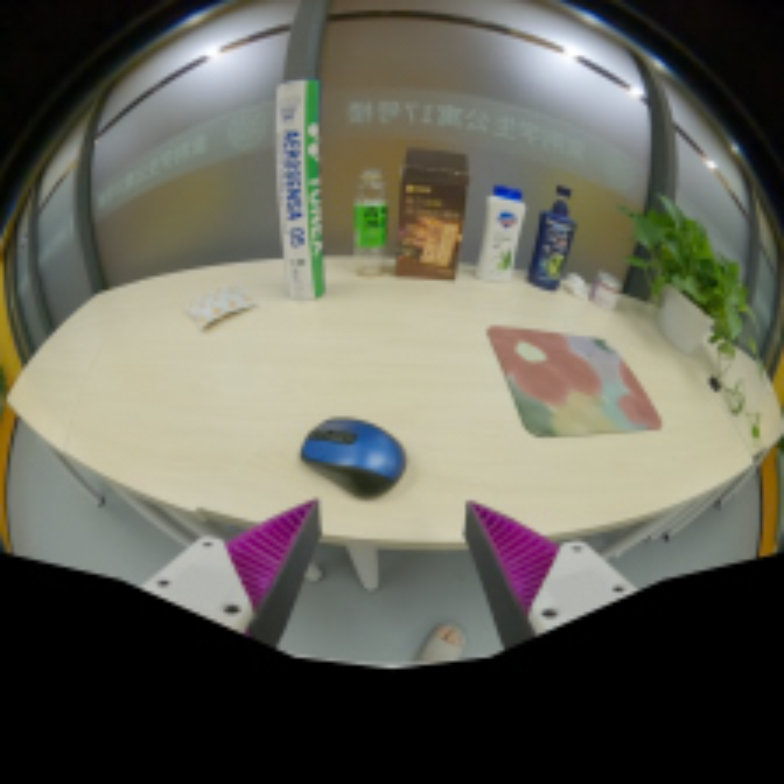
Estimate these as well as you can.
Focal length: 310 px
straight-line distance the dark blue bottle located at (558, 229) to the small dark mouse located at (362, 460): 57 centimetres.
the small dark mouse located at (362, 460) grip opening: 6 centimetres.
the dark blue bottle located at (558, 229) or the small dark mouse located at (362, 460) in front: The small dark mouse.
